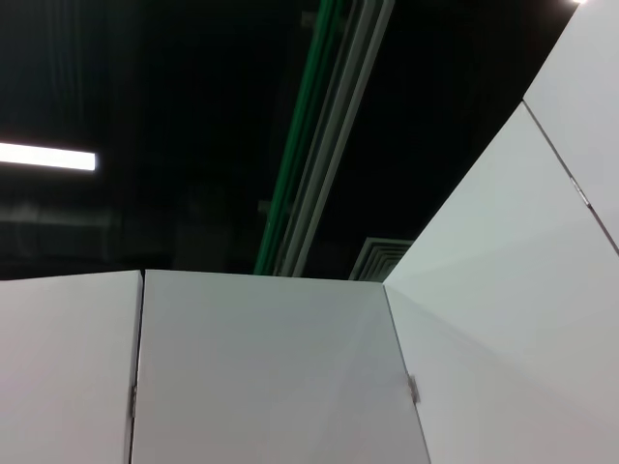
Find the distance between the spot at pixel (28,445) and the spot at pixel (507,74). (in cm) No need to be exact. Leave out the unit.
222
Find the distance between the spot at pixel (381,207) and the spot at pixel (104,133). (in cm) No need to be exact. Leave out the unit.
136
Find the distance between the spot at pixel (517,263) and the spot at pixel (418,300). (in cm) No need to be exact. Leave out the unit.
23
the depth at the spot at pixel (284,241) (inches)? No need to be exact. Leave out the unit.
114
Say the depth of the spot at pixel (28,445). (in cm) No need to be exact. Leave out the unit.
72
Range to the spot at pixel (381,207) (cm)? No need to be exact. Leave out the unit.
294
